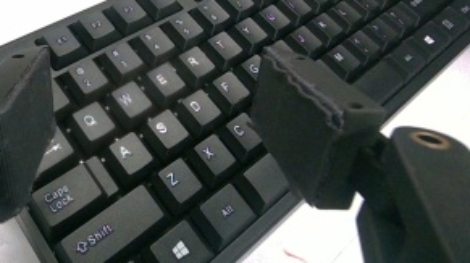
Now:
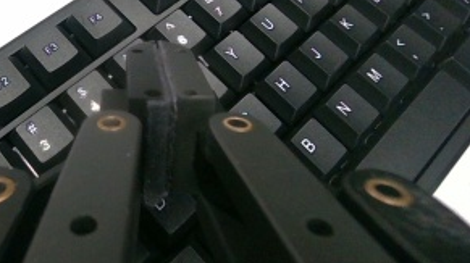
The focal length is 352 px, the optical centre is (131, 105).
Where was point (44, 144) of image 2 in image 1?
[124, 63]
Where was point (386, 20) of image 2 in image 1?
[349, 26]
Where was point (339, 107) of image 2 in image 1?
hidden
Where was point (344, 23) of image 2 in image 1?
[321, 23]
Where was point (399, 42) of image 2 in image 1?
[356, 40]
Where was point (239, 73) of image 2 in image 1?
[251, 41]
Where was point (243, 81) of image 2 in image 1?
[252, 47]
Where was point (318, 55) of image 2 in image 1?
[302, 40]
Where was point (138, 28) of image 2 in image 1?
[184, 7]
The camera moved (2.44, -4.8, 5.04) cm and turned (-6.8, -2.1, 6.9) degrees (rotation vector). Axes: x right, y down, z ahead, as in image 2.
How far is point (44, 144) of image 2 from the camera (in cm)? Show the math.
In image 1: (124, 63)
Lens distortion: small
With the camera's turn undone = (124, 63) rotated by (6.8, 2.1, -6.9) degrees = (129, 20)
Disparity in y = 20 - 144 = -124 px
Pixels from centre = 20 - 105 = -85 px
Depth = (focal length · move down - pixels from centre · move ahead) / disparity = (352 · (-4.8) - (-85) · 5.04) / (-124) = (-1689.6 - (-428.4)) / (-124) = -1261.2 / (-124) = 10.2 cm
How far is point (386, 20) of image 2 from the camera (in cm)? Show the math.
In image 1: (349, 26)
Lens distortion: small
With the camera's turn undone = (349, 26) rotated by (6.8, 2.1, -6.9) degrees = (362, -50)
Disparity in y = -50 - 20 = -70 px
Pixels from centre = -50 - 105 = -155 px
Depth = (focal length · move down - pixels from centre · move ahead) / disparity = (352 · (-4.8) - (-155) · 5.04) / (-70) = (-1689.6 - (-781.2)) / (-70) = -908.4 / (-70) = 13.0 cm
